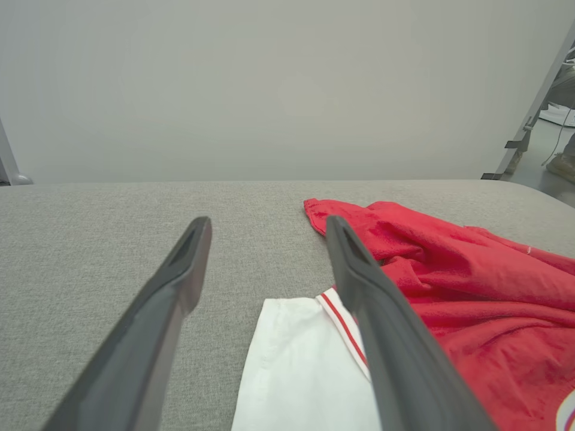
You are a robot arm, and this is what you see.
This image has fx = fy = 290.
The distance between the camera and the point at <96, 120> comes out to 0.544 m.
The distance between the camera and the point at <364, 131> comes out to 0.674 m.
The distance between the camera and the point at <448, 306> comes out to 0.249 m.
The distance between the camera and the point at <142, 79> comes out to 0.520 m.
The distance between the camera and the point at <338, 402> comes out to 0.191 m.
The distance between the camera and the point at <389, 105> comes out to 0.649 m.
The camera sees the point at <44, 115> at a depth of 0.517 m.
The distance separating the point at <364, 131> and the point at <389, 105> is roughly 0.072 m.
